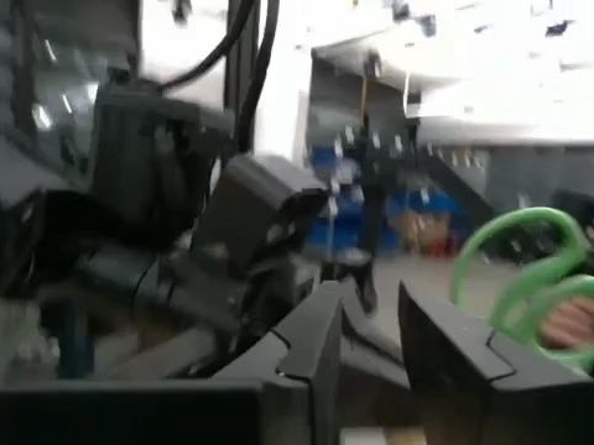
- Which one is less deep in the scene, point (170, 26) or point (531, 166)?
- Point (170, 26).
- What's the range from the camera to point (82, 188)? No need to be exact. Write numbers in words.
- Twenty-two centimetres.
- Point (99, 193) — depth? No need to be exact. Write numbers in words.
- Twenty-one centimetres.
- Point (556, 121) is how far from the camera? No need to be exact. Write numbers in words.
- Three hundred ninety-nine centimetres.
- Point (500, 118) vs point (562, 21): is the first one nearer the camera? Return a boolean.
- False
